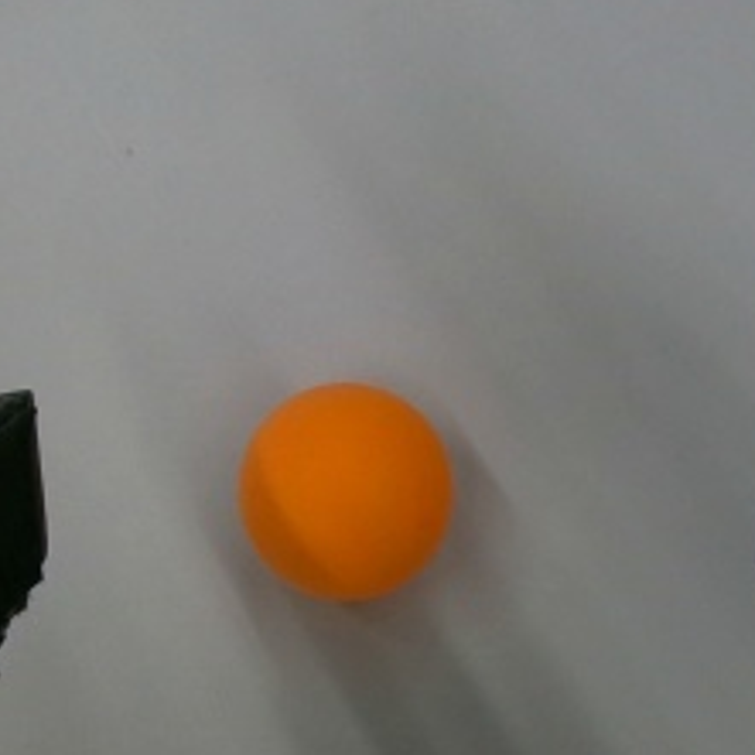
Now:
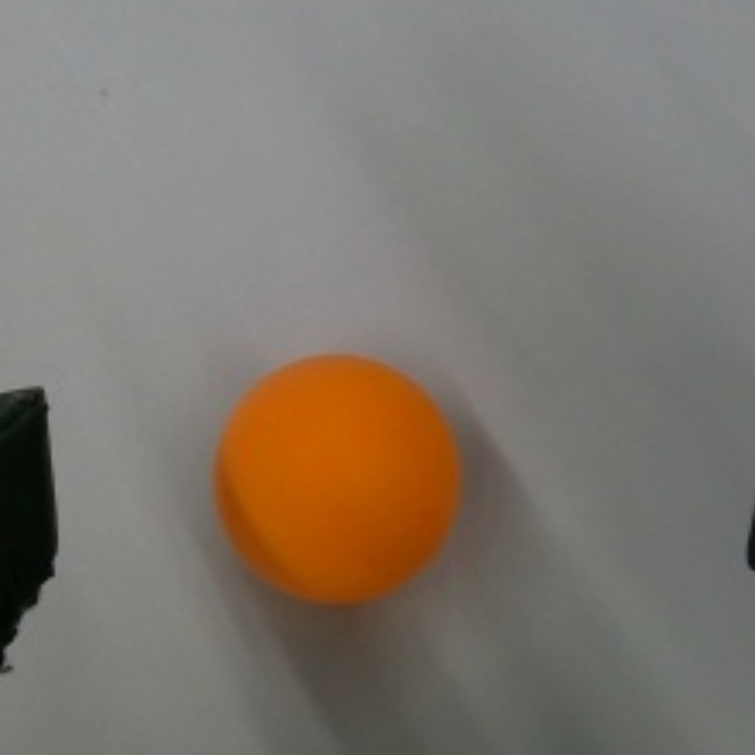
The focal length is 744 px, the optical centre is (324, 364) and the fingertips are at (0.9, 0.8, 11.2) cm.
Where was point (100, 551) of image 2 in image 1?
[127, 559]
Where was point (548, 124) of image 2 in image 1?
[525, 171]
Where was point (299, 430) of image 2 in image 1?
[314, 448]
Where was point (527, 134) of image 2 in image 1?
[507, 181]
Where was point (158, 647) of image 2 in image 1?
[182, 646]
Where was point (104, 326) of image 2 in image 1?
[125, 356]
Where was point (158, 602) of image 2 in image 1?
[182, 606]
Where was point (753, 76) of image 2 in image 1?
[709, 128]
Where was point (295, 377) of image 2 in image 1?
[308, 402]
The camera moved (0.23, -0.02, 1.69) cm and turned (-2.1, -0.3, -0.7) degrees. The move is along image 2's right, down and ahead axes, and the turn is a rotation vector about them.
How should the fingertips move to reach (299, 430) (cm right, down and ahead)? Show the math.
Same point in image 1: (314, 448)
Lens distortion: small
With the camera's turn undone = (314, 448) rotated by (2.1, 0.3, 0.7) degrees = (317, 420)
Disparity in x = 317 − 299 = 18 px
Pixels from centre = 317 − 324 = -7 px
Depth = (focal length × move right − pixels from centre × move ahead) / disparity = (744 × 0.23 − (-7) × 1.69) / 18 = (171.12 − (-11.83)) / 18 = 182.95 / 18 = 10.2 cm
Right of the camera = (x − centre x) × depth / focal length = (299 − 324) × 10.2 / 744 = -0.3 cm
Down from the camera = (y − centre y) × depth / focal length = (430 − 364) × 10.2 / 744 = 0.9 cm
Offset = (right, down, depth) − fingertips = (-0.3, 0.9, 10.2) − (0.9, 0.8, 11.2) = (-1.2, 0.1, -1.0) cm
Between the fingers? yes
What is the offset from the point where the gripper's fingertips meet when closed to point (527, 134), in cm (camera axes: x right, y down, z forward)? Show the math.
Same point in image 1: (507, 181)
Lens distortion: small
With the camera's turn undone = (507, 181) rotated by (2.1, 0.3, 0.7) degrees = (515, 154)
Disparity in y = 154 − 134 = 20 px
Pixels from centre = 154 − 364 = -210 px
Depth = (focal length × move down − pixels from centre × move ahead) / disparity = (744 × (-0.02) − (-210) × 1.69) / 20 = (-14.88 − (-354.9)) / 20 = 340.02 / 20 = 17.0 cm
Right of the camera = (x − centre x) × depth / focal length = (527 − 324) × 17.0 / 744 = 4.6 cm
Down from the camera = (y − centre y) × depth / focal length = (134 − 364) × 17.0 / 744 = -5.3 cm
Offset = (right, down, depth) − fingertips = (4.6, -5.3, 17.0) − (0.9, 0.8, 11.2) = (3.7, -6.1, 5.8) cm
Between the fingers? no
